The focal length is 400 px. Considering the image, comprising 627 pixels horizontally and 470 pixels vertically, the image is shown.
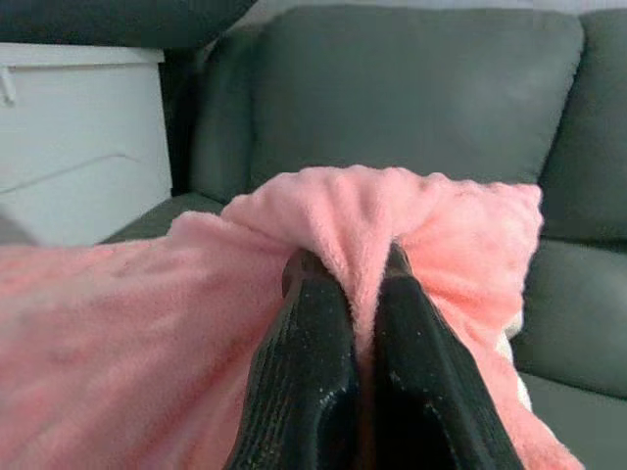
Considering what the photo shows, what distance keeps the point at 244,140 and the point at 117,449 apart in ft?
2.55

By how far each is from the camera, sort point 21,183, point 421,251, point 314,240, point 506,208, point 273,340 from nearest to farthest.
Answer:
point 273,340 < point 314,240 < point 421,251 < point 506,208 < point 21,183

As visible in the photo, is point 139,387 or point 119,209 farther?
point 119,209

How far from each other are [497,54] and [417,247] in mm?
605

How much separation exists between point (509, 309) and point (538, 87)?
593mm

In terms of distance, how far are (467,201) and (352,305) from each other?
0.08 m

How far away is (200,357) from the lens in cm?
9.8

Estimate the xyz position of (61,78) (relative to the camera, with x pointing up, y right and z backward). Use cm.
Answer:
(21.3, -34.9, -55.1)

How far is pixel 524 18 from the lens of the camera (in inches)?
23.94

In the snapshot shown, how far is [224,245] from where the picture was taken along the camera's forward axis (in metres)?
0.12

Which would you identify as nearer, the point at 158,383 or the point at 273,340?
the point at 273,340

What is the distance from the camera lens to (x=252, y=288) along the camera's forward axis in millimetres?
107

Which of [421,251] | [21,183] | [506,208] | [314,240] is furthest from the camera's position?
[21,183]

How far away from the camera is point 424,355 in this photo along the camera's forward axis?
6.1cm

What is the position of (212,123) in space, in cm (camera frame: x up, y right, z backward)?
(23.0, -21.6, -84.7)

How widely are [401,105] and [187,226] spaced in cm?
54.6

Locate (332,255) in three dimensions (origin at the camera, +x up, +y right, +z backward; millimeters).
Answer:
(-4, 4, -78)

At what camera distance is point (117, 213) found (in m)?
0.70

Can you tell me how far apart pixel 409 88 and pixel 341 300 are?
60.1 cm

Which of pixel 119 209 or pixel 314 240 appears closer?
pixel 314 240

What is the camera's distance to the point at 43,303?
126 mm

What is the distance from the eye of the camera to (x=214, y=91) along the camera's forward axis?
841 millimetres

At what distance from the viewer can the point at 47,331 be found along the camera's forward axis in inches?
4.60
